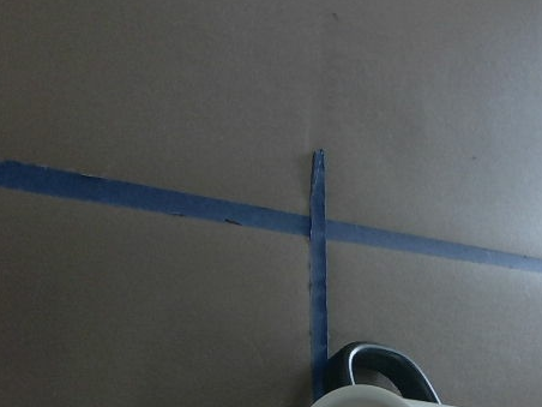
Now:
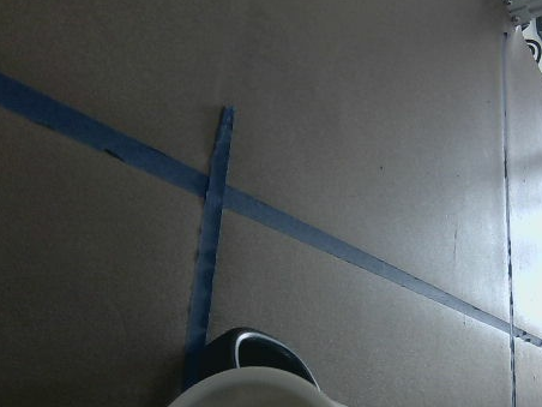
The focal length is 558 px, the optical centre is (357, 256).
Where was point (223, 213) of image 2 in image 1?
[327, 244]
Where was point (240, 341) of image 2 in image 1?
[353, 355]
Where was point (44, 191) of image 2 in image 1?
[186, 266]
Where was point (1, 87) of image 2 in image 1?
[143, 195]
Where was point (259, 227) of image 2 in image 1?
[361, 248]
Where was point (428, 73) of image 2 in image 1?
[516, 45]
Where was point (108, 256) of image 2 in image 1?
[240, 304]
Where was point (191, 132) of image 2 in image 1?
[290, 184]
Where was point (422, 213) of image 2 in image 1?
[525, 190]
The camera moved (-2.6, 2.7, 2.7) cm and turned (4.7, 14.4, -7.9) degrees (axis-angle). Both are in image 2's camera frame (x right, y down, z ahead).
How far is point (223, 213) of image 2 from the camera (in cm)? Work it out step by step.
Same point in image 1: (327, 244)
Lens distortion: small
Without the rotation = (327, 244) rotated by (-4.7, -14.4, 7.9) degrees = (180, 276)
Shift in y = 276 − 213 = 63 px
Pixels from centre = 276 − 256 = 20 px
Depth = (focal length × move down − pixels from centre × move ahead) ÷ shift = (558 × 2.7 − 20 × 2.7) ÷ 63 = (1506.6 − 54) ÷ 63 = 1452.6 ÷ 63 = 23.1 cm
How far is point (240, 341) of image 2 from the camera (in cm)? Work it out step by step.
Same point in image 1: (353, 355)
Lens distortion: small
Without the rotation = (353, 355) rotated by (-4.7, -14.4, 7.9) degrees = (190, 396)
Shift in y = 396 − 341 = 55 px
Pixels from centre = 396 − 256 = 140 px
Depth = (focal length × move down − pixels from centre × move ahead) ÷ shift = (558 × 2.7 − 140 × 2.7) ÷ 55 = (1506.6 − 378) ÷ 55 = 1128.6 ÷ 55 = 20.5 cm
